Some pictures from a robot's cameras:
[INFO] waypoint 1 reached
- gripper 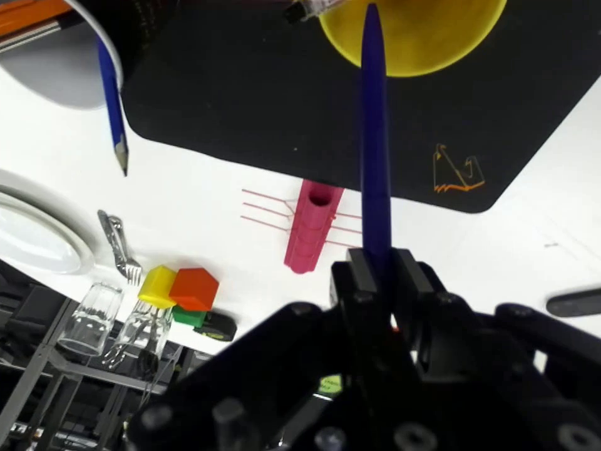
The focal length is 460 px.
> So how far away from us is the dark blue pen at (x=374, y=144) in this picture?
17.7 centimetres.
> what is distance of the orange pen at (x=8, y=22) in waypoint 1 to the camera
25.8 centimetres.
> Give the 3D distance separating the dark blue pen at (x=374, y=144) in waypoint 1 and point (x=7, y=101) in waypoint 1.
44.5 centimetres.
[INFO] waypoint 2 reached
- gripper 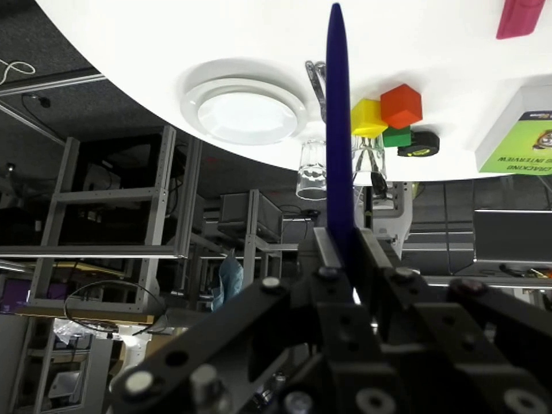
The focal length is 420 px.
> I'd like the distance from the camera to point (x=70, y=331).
239.2 centimetres.
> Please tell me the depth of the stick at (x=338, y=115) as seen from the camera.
17.5 centimetres.
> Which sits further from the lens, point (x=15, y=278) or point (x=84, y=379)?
Point (x=84, y=379).
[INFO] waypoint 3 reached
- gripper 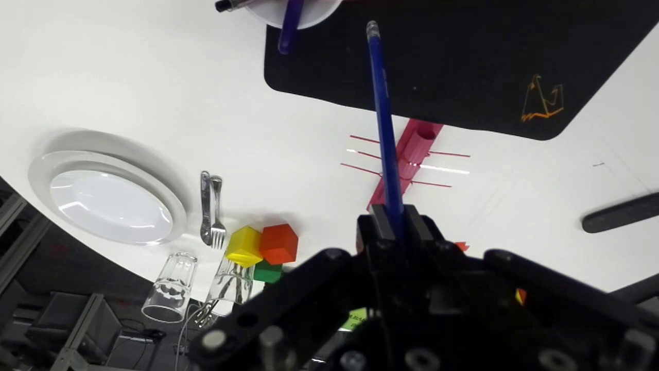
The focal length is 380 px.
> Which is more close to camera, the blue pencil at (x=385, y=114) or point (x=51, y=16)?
The blue pencil at (x=385, y=114).
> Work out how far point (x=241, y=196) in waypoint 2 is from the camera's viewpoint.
361.7 centimetres.
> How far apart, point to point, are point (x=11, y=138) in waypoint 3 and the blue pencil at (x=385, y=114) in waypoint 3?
58.3 centimetres.
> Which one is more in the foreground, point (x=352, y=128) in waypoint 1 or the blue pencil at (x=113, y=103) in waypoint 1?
The blue pencil at (x=113, y=103) in waypoint 1.
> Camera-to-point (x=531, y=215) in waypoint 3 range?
57.3 centimetres.
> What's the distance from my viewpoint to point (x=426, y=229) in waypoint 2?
413.9 centimetres.
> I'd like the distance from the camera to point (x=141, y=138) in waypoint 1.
46.8 centimetres.
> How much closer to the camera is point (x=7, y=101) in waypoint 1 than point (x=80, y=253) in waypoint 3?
195.2 centimetres.
